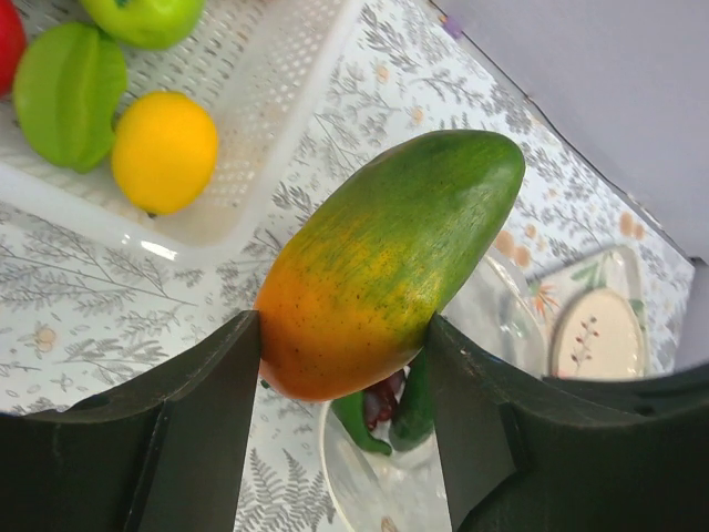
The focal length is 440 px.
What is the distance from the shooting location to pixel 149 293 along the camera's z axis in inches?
13.24

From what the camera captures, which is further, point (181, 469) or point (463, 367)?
point (463, 367)

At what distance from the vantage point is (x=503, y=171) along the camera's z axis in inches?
5.71

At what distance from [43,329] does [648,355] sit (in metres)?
0.810

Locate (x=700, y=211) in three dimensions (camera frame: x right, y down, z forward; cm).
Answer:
(56.5, -9.4, 68.3)

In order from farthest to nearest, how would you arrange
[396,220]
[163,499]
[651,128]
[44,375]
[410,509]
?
[651,128]
[410,509]
[44,375]
[396,220]
[163,499]

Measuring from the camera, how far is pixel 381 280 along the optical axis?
0.129 meters

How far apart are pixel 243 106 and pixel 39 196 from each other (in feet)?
0.551

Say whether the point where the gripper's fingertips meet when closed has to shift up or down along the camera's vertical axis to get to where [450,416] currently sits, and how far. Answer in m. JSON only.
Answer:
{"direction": "down", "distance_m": 0.018}

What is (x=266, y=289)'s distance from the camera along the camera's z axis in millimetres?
142

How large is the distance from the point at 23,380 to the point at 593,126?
2.268 feet

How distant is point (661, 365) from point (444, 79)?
2.104ft

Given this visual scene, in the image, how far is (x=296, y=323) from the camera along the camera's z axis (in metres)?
0.132

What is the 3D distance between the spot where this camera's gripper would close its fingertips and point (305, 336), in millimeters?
21

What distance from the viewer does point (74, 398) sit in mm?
313

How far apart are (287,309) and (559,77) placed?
550 mm

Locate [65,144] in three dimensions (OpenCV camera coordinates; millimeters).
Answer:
(-170, -76, 260)

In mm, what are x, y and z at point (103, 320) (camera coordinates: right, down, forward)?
(-180, 38, 321)

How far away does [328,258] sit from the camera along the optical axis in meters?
0.132

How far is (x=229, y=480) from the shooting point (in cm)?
10.6

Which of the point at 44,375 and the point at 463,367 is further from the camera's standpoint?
the point at 44,375

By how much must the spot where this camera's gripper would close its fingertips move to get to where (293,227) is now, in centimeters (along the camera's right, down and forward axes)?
(-4.7, -5.6, 24.6)

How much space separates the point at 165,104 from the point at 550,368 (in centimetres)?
54.8

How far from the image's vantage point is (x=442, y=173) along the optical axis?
14.0cm

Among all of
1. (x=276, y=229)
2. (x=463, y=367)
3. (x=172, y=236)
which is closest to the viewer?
(x=463, y=367)

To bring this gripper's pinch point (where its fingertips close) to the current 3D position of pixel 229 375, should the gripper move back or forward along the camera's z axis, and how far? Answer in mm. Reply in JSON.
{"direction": "back", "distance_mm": 44}

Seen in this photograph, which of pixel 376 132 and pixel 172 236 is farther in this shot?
pixel 376 132
